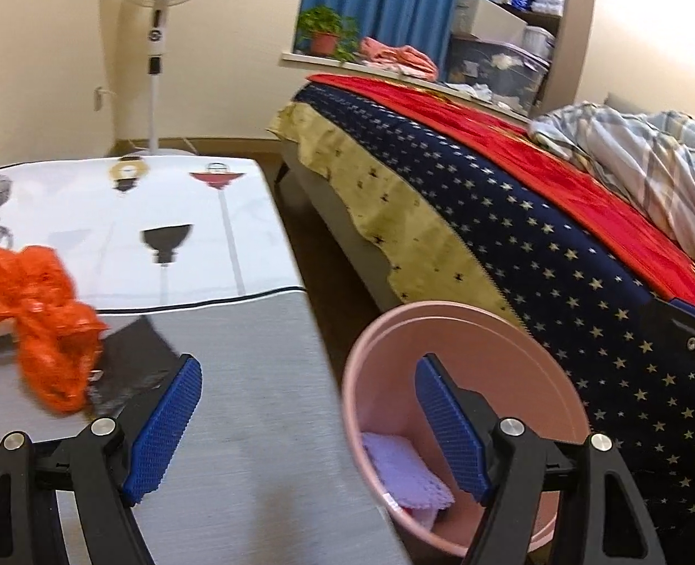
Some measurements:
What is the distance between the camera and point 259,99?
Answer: I'd say 1350 millimetres.
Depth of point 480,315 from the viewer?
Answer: 343 millimetres or so.
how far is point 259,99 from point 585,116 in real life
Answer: About 1304 millimetres.
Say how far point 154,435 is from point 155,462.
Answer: I get 7 millimetres.
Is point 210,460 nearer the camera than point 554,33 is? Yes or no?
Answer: yes
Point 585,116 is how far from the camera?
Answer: I'd estimate 706 millimetres.
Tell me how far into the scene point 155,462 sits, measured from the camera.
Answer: Roughly 66 millimetres from the viewpoint.
